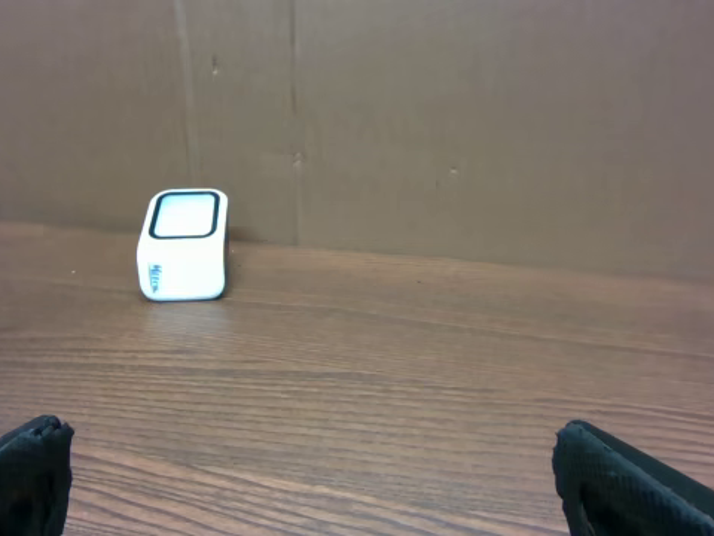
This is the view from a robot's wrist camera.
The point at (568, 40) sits 51 centimetres from the camera.
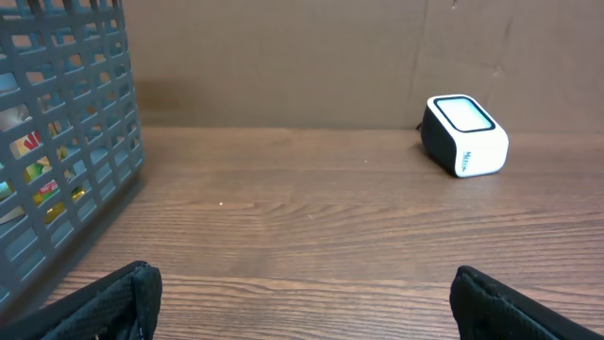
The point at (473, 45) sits 53 centimetres from the camera.
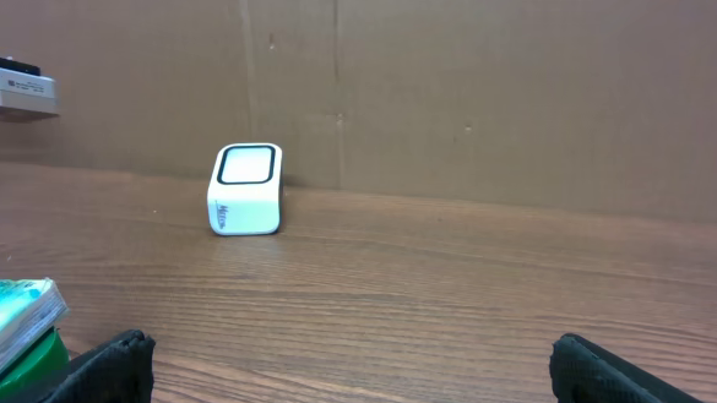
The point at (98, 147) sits 74 centimetres from the camera.
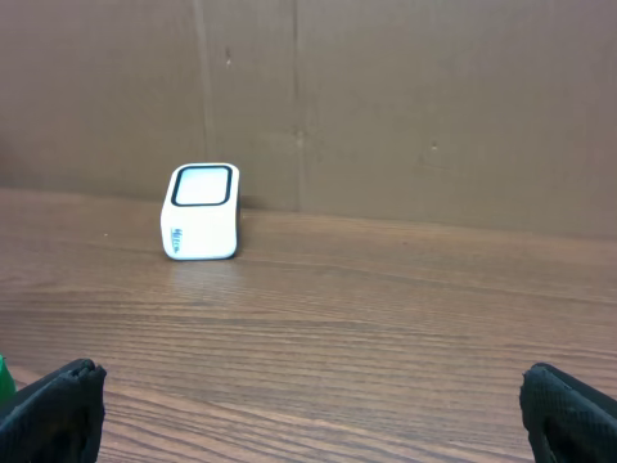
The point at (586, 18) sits 47 centimetres from the camera.
